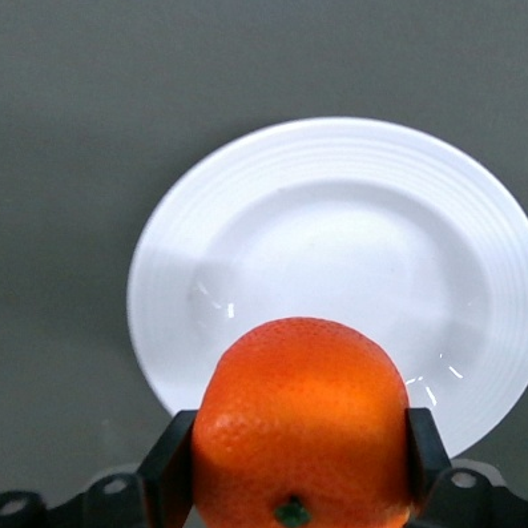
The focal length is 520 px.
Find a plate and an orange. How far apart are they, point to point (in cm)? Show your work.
Plate: at (362, 224), depth ≈ 27.5 cm
Orange: at (299, 440), depth ≈ 13.2 cm
Gap across the image ≈ 6.9 cm
Depth gap = 27.5 - 13.2 = 14.3 cm
Straight-line distance = √(gap across the image² + depth gap²) = √(6.9² + 14.3²) = 15.9 cm
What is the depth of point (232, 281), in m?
0.283
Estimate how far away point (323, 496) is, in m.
0.132
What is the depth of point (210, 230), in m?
0.256
